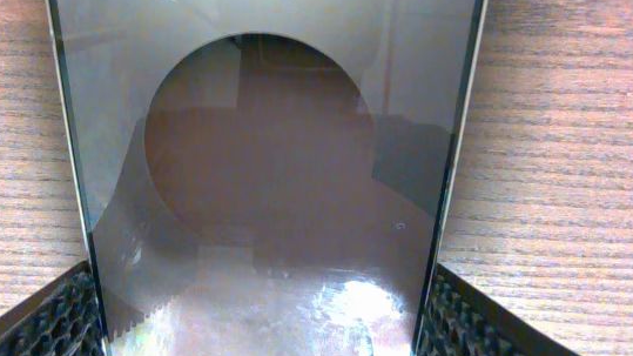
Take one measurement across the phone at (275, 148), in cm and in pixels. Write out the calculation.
True span ≈ 8.2 cm
Edges: (71, 148), (457, 148)
Apparent span = 457 − 71 = 386 px
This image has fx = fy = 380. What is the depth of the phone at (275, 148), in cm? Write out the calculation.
Distance from the camera = focal length × true span ÷ apparent span = 380 × 8.2 ÷ 386 = 8.1 cm
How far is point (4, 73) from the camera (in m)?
0.080
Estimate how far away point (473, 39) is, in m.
0.075
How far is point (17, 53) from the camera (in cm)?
7.9
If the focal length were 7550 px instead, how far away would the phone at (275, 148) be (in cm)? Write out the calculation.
Distance from the camera = focal length × true span ÷ apparent span = 7550 × 8.2 ÷ 386 = 160.4 cm
